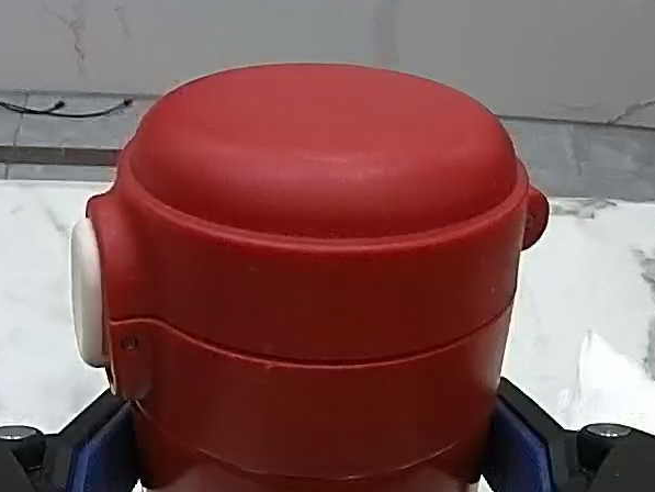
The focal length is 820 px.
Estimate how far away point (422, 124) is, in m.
0.10
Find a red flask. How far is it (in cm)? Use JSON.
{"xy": [296, 269], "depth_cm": 8.9}
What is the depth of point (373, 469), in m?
0.10
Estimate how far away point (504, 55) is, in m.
1.54
